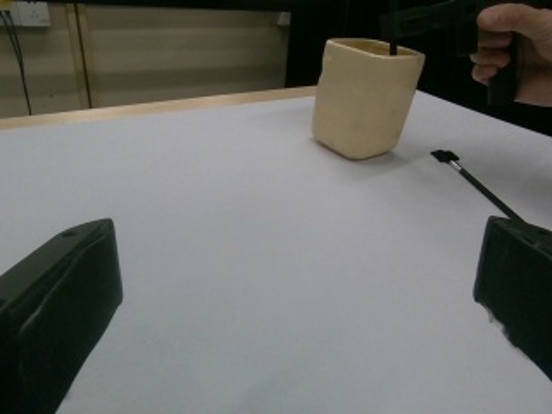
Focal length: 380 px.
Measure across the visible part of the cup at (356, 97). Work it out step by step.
True size: about 9.8 cm
Opposite edges: (318, 87), (408, 111)
Size in pixels = sqrt((408 - 318)^2 + (111 - 87)^2) = 93 px
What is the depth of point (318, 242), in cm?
28.1
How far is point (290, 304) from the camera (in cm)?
22.6
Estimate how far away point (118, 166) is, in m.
0.345
